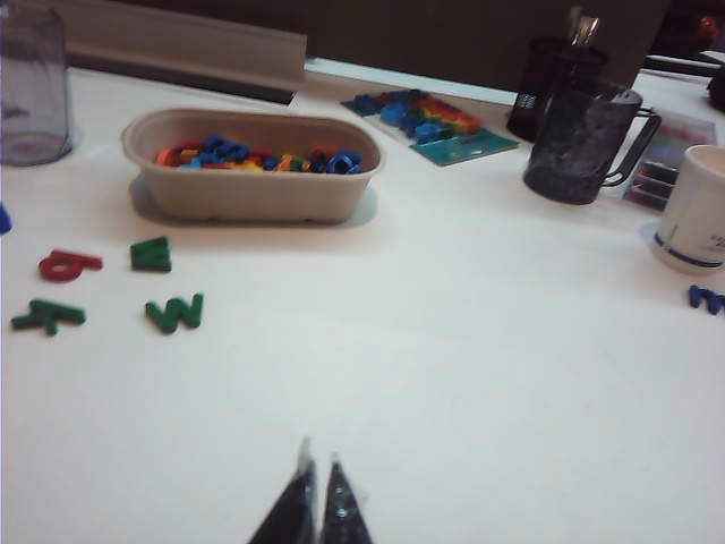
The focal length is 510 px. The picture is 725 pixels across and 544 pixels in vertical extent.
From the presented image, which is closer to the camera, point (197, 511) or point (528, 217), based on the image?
point (197, 511)

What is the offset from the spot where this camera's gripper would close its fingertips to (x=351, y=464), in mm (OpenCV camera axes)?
(1, 54, 146)

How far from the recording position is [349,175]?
0.367 m

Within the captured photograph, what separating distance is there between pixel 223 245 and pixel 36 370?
0.458 ft

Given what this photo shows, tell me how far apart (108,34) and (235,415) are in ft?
1.940

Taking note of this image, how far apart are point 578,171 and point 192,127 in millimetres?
341

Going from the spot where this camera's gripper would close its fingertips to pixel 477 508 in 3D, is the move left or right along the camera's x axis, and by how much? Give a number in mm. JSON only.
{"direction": "right", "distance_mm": 58}

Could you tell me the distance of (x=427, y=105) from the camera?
62.1cm

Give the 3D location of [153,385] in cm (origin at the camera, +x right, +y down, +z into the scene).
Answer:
(-10.9, 5.8, 26.1)

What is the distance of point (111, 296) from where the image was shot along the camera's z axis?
0.307 meters

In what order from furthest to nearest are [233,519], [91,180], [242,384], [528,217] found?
[528,217]
[91,180]
[242,384]
[233,519]

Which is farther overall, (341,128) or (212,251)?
(341,128)

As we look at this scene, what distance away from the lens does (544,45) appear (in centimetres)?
58.5

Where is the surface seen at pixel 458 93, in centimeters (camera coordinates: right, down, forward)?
(12.2, -24.1, 70.4)

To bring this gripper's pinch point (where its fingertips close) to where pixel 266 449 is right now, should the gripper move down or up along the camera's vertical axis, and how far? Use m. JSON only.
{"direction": "down", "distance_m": 0.047}

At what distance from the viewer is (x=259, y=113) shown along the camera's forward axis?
43.1 centimetres

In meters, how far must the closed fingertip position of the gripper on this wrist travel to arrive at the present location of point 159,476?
0.161

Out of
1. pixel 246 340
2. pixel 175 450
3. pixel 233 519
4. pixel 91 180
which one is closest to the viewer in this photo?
pixel 233 519

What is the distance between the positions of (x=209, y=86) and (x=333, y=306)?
15.59 inches

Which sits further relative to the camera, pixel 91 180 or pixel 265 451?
pixel 91 180

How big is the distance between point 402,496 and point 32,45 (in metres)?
0.381

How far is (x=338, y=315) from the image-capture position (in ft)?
1.056

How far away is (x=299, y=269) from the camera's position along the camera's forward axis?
0.353 metres

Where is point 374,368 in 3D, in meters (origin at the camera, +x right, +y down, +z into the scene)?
(0.003, 0.056, 0.291)

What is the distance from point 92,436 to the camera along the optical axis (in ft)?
0.770

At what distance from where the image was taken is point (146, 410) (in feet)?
0.819

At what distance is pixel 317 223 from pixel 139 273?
13.5 cm
